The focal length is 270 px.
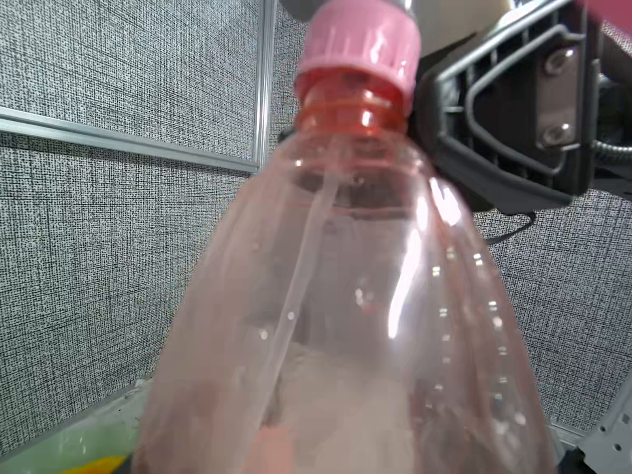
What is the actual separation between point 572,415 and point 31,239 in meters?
1.010

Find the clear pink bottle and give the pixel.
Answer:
[351, 308]

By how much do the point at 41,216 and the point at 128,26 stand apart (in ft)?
1.104

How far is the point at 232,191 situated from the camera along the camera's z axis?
745mm

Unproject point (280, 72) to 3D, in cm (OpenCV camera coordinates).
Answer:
(-10.4, -44.9, 77.1)

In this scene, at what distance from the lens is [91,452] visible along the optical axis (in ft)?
1.128

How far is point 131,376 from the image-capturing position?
1.791 feet

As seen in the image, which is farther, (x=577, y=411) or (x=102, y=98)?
(x=577, y=411)

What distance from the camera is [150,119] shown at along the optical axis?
0.511m

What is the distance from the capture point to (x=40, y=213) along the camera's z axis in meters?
0.386

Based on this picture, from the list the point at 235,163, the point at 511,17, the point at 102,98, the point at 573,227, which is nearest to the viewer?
the point at 511,17

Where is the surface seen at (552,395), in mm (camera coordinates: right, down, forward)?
(481, 305, 551)

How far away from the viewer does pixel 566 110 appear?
0.085 metres

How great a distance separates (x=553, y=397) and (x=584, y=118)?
699 mm

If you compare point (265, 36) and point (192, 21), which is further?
point (265, 36)

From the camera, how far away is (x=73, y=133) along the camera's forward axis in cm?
39.6

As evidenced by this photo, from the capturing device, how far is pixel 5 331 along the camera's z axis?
0.371m

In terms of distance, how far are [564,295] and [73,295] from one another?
91.0 centimetres
